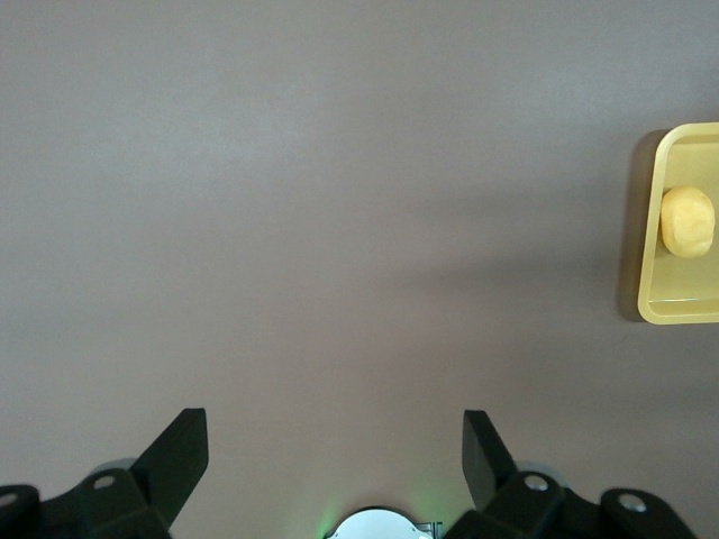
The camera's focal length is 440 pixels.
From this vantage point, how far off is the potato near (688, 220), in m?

0.539 m

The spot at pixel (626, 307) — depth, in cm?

60.2 cm

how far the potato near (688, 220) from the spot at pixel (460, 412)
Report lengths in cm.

39.2 cm

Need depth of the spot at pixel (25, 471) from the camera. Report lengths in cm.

67.8 cm

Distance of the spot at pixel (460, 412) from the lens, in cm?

64.4 cm

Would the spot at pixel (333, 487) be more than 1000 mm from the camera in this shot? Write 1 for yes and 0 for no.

0

